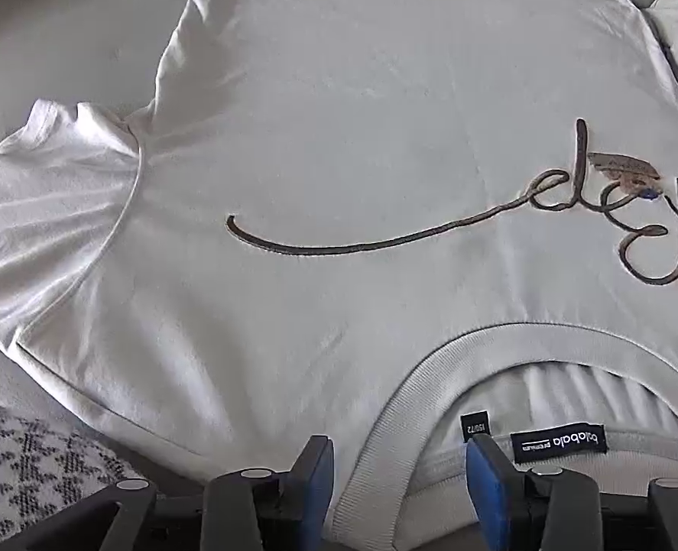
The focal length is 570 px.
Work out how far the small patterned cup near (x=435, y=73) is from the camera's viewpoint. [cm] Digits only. Not in view
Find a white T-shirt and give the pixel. (x=387, y=173)
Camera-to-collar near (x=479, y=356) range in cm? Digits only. 21.2
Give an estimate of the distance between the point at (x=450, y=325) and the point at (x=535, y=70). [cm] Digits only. 28.1
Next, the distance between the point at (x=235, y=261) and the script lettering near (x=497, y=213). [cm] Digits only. 13.2
